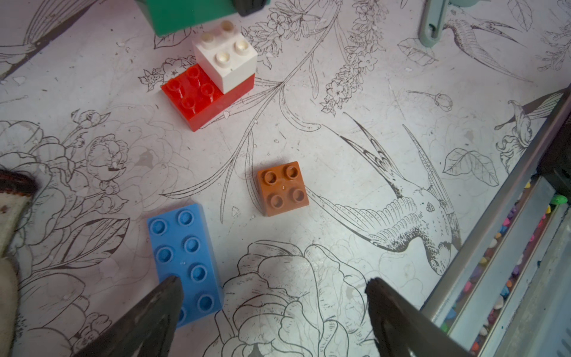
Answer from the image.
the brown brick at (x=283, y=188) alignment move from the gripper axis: right 0.2 inches, up 0.6 inches
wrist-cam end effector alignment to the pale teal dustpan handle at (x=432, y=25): right 7.1 inches, up 5.1 inches
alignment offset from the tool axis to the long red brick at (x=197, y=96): left 2.3 inches, up 2.8 inches
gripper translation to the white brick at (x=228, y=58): left 1.3 inches, up 3.6 inches, forward 3.5 inches
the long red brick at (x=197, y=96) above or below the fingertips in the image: above
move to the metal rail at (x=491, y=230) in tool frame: right 8.2 inches, down 1.7 inches, forward 3.5 inches
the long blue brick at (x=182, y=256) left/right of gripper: left
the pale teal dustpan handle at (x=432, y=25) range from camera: 9.0 inches
